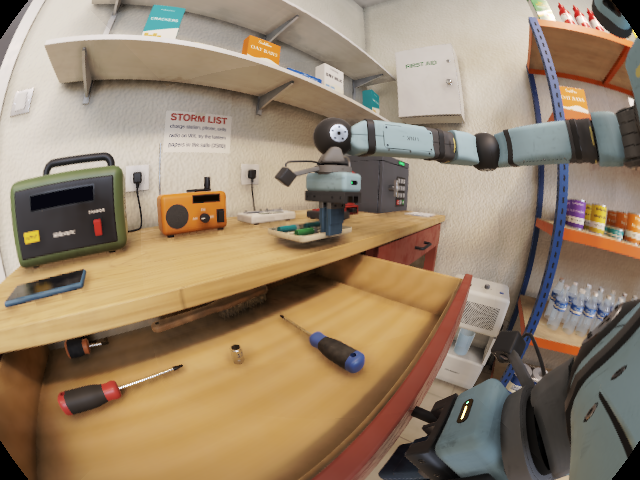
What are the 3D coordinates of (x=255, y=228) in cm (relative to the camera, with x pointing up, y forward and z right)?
(3.1, 59.6, -17.4)

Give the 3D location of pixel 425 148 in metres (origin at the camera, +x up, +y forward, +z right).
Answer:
(0.184, 0.398, 0.212)

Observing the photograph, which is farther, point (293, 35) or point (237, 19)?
point (293, 35)

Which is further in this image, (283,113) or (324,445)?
(283,113)

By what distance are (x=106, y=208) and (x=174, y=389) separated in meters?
0.34

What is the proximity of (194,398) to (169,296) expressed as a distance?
14.0cm

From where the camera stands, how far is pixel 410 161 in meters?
1.25

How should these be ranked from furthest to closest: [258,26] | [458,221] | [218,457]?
[458,221]
[258,26]
[218,457]

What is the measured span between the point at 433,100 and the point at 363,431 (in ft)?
4.34

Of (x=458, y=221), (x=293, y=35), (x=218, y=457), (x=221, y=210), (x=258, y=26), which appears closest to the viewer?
(x=218, y=457)

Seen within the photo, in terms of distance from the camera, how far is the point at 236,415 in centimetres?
20.1

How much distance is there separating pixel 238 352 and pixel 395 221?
687 mm

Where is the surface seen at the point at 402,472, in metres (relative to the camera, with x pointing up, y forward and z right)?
(-0.164, 0.092, 0.058)

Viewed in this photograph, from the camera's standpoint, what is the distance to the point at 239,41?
2.142ft

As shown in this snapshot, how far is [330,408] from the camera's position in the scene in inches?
8.83

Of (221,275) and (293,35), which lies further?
(293,35)

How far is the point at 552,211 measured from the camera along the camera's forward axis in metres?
0.72

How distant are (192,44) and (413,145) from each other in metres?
0.60

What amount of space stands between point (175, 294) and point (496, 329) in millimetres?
1187

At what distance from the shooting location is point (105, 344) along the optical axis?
0.24m

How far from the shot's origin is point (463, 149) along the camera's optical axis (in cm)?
40.8

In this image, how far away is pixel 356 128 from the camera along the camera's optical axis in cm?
36.6

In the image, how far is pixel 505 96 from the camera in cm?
75.9
